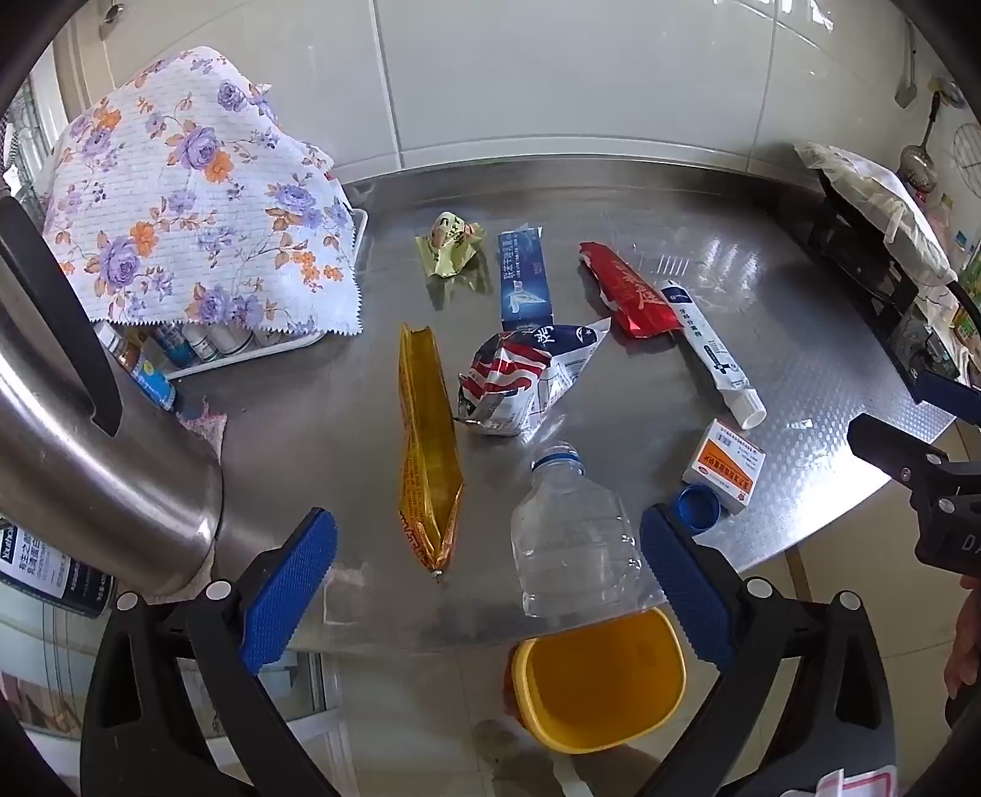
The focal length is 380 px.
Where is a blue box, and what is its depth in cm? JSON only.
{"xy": [526, 303], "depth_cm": 29.2}
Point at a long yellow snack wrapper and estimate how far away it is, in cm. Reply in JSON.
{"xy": [430, 466], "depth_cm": 23.3}
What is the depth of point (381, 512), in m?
0.232
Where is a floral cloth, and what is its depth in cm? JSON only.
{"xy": [185, 241], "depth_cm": 23.9}
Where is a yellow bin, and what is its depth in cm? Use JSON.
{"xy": [594, 687], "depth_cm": 51.1}
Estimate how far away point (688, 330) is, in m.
0.289
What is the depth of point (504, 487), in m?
0.238
